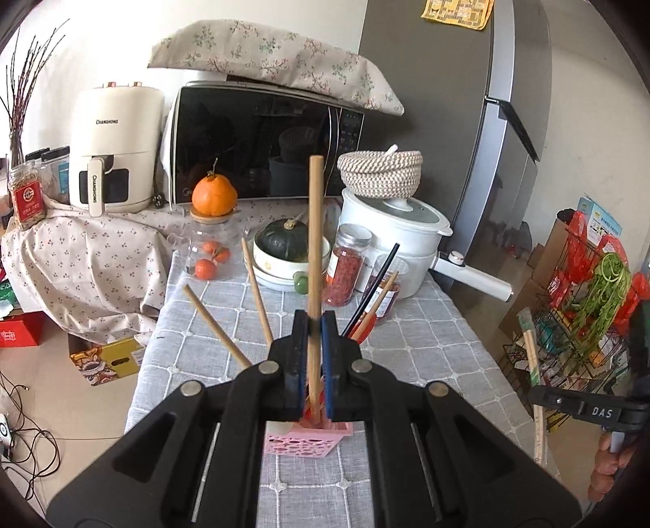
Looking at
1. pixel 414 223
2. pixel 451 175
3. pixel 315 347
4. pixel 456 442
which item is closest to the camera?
pixel 456 442

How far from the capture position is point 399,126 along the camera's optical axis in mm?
669

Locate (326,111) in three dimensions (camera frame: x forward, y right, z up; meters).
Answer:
(0.507, 0.028, 0.330)

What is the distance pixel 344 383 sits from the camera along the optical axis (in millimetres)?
75

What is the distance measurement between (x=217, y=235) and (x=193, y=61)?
325 mm

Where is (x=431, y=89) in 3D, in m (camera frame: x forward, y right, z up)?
(0.543, 0.337, 0.477)

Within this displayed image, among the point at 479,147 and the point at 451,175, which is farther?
the point at 451,175

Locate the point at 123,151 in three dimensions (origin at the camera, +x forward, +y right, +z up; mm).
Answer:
(369, -390, 214)

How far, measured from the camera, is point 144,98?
0.351 m

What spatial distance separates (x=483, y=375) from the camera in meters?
0.333

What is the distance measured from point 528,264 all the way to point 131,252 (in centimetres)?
302.2

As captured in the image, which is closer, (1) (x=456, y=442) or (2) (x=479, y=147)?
(1) (x=456, y=442)

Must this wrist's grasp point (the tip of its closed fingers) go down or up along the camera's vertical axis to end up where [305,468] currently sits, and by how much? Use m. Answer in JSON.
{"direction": "down", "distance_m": 0.199}

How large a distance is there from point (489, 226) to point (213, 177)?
0.724m

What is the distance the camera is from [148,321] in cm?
48.8

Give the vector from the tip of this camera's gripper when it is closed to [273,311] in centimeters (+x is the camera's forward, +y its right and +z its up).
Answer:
(28.6, -6.8, -6.0)

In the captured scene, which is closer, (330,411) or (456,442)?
(456,442)

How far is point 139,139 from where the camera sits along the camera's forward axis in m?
0.390

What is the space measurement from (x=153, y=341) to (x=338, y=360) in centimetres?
35.0

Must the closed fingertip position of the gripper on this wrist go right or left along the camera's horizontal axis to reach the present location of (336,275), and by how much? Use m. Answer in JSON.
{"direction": "right", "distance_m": 0.039}

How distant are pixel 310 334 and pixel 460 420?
84mm

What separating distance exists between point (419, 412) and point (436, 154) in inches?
27.28

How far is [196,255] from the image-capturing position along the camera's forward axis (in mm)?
435

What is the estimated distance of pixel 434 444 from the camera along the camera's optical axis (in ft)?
0.155

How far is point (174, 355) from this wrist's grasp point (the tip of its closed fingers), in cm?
27.4

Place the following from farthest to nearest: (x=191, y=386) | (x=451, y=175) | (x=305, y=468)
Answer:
1. (x=451, y=175)
2. (x=305, y=468)
3. (x=191, y=386)

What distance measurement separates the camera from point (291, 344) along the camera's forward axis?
0.311 ft
